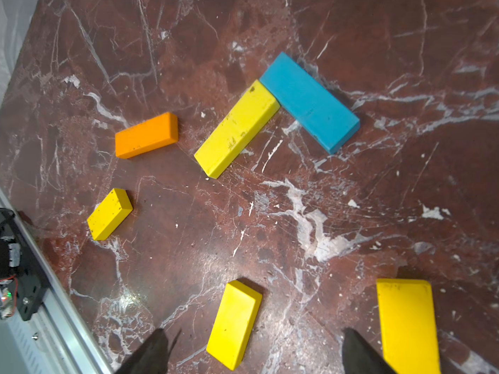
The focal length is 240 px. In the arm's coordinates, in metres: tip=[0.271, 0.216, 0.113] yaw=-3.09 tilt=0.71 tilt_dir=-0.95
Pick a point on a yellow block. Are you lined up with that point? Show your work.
Yellow block: at (237, 129)
Going straight down, the gripper lands at: (310, 286)
Offset right in the image ≈ -0.060 m
Offset up in the image ≈ 0.127 m
Image right, in the arm's axes = (cos(yaw), sin(yaw)) = (cos(-3.09), sin(-3.09)) = (-0.999, -0.052)
Image up, in the arm's axes = (-sin(yaw), cos(yaw)) = (0.052, -0.999)
Move = offset right · image right + offset up · image up = -0.060 · (-0.999, -0.052) + 0.127 · (0.052, -0.999) = (0.067, -0.124) m
New position = tip + move = (0.271, 0.216) + (0.067, -0.124) = (0.338, 0.092) m
Distance to move = √(0.067² + (-0.124)²) = 0.141 m
Lined up (within 0.02 m)? 0.141 ≥ 0.02, so no
